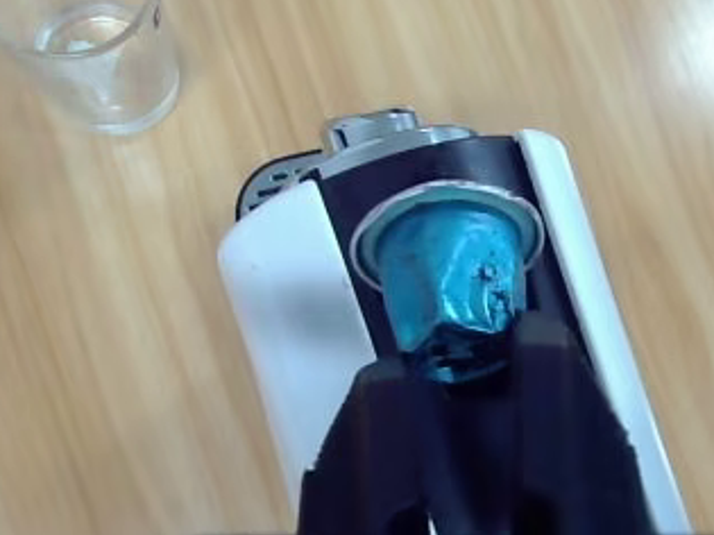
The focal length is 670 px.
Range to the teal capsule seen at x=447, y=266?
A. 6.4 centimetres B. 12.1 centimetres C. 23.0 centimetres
B. 12.1 centimetres
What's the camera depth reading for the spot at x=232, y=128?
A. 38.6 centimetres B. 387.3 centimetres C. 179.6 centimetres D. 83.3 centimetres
A. 38.6 centimetres
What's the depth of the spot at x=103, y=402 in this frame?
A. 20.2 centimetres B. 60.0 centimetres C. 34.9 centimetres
C. 34.9 centimetres
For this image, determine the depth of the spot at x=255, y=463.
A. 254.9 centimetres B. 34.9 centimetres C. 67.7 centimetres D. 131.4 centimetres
B. 34.9 centimetres
